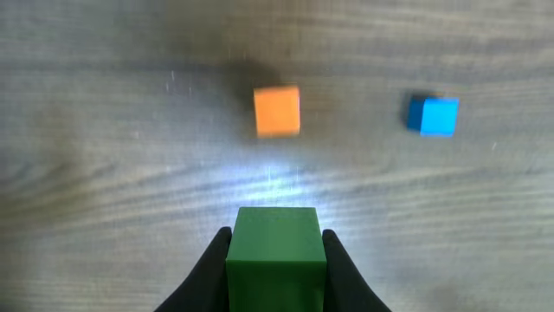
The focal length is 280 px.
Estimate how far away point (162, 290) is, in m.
0.287
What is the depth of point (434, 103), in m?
0.218
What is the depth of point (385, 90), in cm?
24.3
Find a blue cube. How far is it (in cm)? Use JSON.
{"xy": [434, 112], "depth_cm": 21.9}
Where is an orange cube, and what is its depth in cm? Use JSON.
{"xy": [275, 100], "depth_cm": 18.4}
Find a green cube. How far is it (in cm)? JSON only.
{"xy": [275, 264], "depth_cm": 7.3}
